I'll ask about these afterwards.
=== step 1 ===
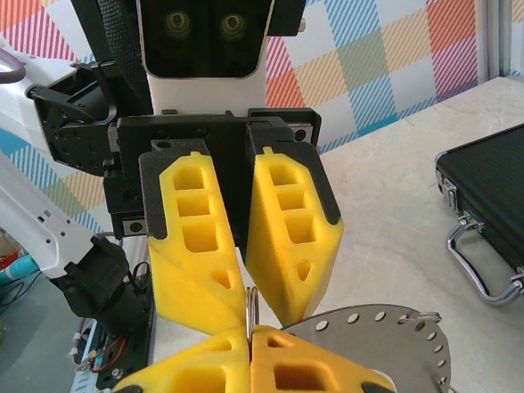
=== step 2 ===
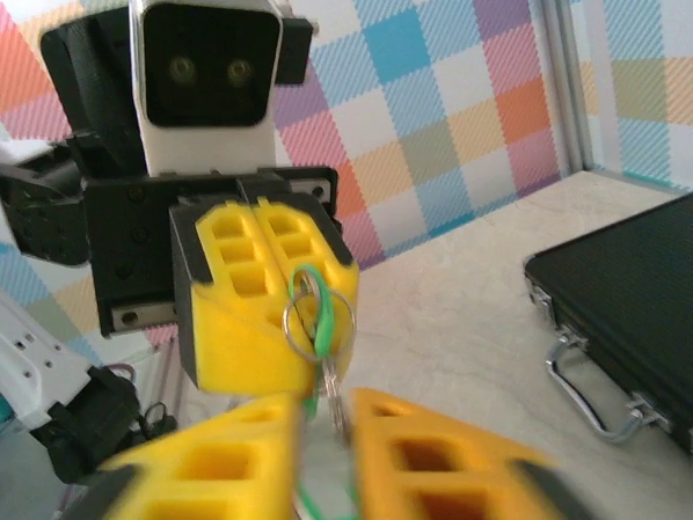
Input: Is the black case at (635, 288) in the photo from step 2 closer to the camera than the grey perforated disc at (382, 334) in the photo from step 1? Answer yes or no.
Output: No.
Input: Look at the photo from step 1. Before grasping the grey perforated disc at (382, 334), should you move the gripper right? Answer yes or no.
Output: Yes.
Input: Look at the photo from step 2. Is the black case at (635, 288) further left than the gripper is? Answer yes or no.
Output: No.
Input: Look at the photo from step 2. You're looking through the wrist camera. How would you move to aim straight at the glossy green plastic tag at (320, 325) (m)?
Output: Left 0.001 m, up 0.004 m.
